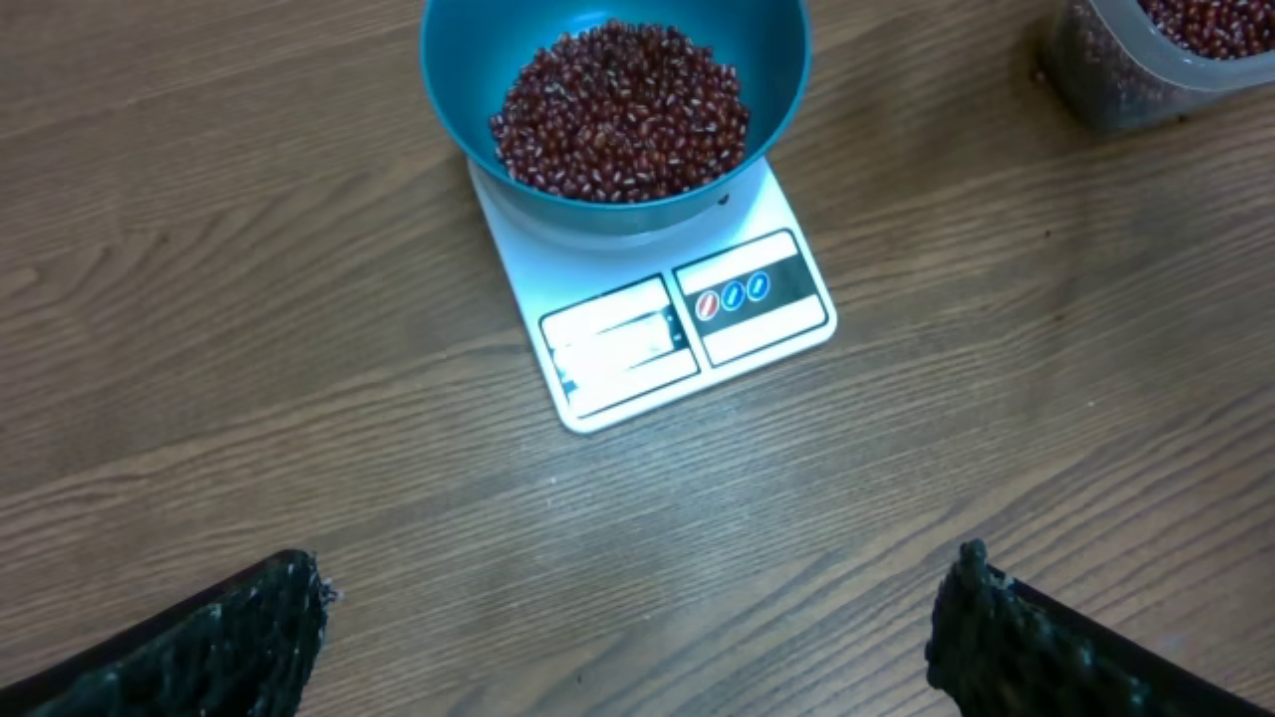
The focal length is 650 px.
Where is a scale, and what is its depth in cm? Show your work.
Location: (666, 309)
Opposite edges: (518, 303), (785, 203)
Size in pixels = √((785 − 518)² + (303 − 203)²) = 285 px
Real size ≈ 15.0 cm
Distance = focal length × real size / size in pixels = 650 × 15.0 / 285 = 34.2 cm
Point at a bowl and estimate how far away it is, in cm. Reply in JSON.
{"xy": [485, 36], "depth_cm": 31.1}
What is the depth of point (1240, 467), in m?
0.336
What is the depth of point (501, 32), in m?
0.320
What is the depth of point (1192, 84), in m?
0.319
